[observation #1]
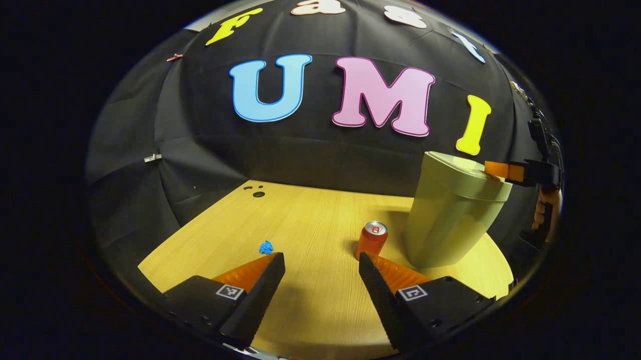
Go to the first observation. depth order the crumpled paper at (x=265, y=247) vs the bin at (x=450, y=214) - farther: crumpled paper
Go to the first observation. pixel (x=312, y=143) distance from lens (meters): 0.585
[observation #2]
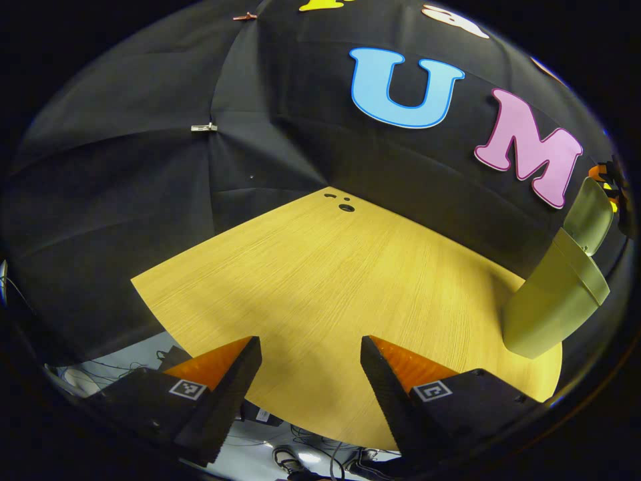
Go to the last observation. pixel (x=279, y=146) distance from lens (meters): 0.715
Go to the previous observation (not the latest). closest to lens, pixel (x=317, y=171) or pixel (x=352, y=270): pixel (x=352, y=270)
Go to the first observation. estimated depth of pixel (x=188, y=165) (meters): 0.604
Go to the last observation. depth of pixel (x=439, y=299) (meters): 0.413
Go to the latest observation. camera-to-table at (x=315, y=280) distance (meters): 0.393
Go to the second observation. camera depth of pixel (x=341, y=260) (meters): 0.466
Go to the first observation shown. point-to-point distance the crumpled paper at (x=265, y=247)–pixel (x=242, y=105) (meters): 0.589
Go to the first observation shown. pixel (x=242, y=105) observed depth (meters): 0.516
